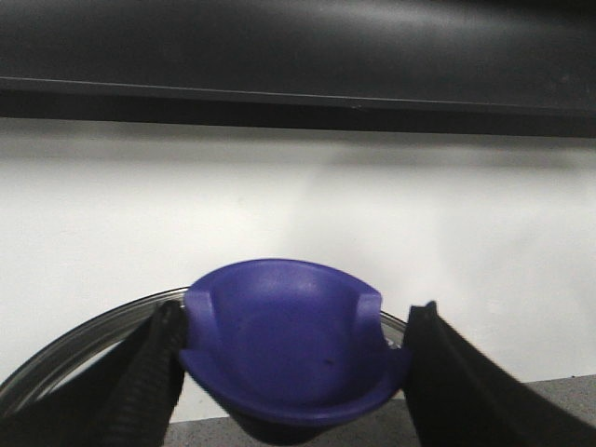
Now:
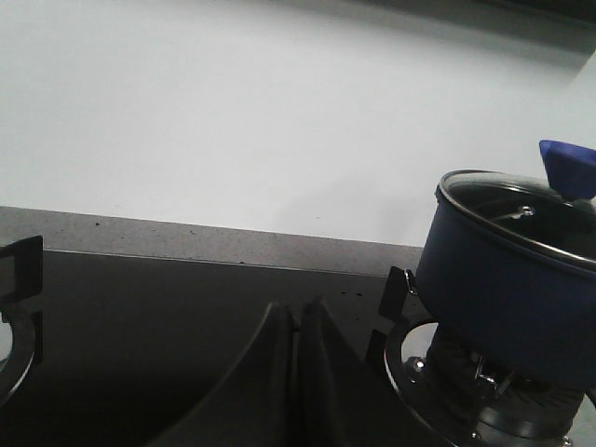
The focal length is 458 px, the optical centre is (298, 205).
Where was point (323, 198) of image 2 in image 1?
hidden
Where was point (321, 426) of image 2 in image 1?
on the gripper
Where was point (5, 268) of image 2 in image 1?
out of view
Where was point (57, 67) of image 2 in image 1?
out of view
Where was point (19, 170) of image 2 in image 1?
out of view
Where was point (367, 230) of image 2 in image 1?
hidden
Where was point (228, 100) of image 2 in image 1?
[163, 284]
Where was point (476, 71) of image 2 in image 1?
[485, 195]
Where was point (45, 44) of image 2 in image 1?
out of view
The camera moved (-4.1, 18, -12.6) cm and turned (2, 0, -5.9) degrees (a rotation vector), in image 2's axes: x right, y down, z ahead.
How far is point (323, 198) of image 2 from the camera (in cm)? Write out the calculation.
In image 1: hidden, so can't triangulate
Depth ≈ 56.8 cm
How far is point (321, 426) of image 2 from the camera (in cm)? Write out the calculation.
In image 1: it moves with the camera, so can't triangulate
Depth ≈ 7.2 cm
